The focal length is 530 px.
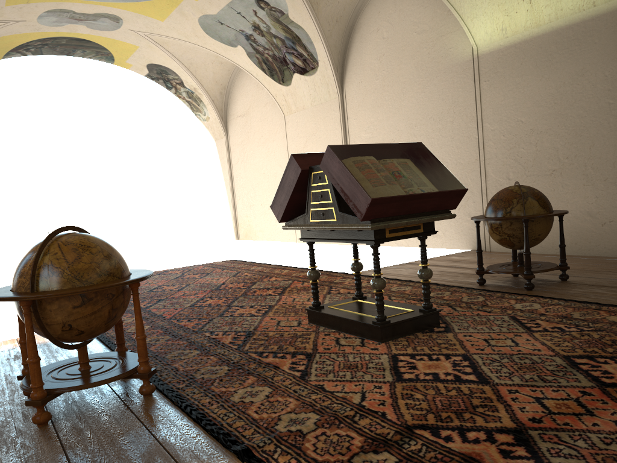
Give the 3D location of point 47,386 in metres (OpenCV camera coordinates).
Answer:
(-2.00, 1.10, 4.10)

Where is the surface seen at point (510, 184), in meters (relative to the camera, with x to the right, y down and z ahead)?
(4.02, -1.15, 10.62)

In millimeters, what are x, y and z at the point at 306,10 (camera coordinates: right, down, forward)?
(-53, -5818, 13426)

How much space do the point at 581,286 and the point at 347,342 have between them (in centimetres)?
362

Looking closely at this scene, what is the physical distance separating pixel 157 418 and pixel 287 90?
14.2 m

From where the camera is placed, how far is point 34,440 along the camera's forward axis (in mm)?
3707

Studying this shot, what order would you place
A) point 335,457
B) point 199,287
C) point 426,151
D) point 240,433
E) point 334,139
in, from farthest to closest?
point 334,139, point 199,287, point 426,151, point 240,433, point 335,457

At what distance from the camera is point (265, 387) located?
425 cm

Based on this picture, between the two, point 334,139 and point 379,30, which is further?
point 334,139

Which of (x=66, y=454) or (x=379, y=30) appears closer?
(x=66, y=454)

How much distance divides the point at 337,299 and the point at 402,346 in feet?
8.39

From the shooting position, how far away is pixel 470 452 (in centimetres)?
293

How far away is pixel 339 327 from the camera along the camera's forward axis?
226 inches

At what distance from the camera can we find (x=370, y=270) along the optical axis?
1007cm

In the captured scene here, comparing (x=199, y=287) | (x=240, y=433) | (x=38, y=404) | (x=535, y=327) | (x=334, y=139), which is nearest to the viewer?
(x=240, y=433)

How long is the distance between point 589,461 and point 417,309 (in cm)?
299

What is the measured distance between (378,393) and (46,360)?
152 inches

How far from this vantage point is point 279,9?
13850mm

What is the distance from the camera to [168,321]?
7.08 metres

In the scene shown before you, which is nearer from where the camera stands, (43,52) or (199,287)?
(199,287)

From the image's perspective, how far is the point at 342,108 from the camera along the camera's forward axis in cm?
1495

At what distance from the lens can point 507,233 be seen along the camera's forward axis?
723 cm

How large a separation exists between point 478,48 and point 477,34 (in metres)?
0.27
